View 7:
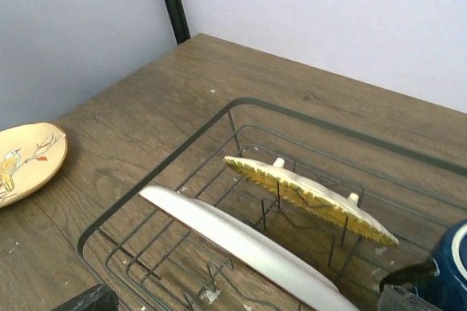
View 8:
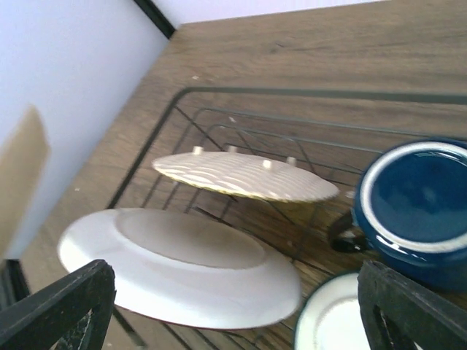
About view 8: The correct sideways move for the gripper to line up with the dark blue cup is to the right.
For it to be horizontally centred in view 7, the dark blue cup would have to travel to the left.
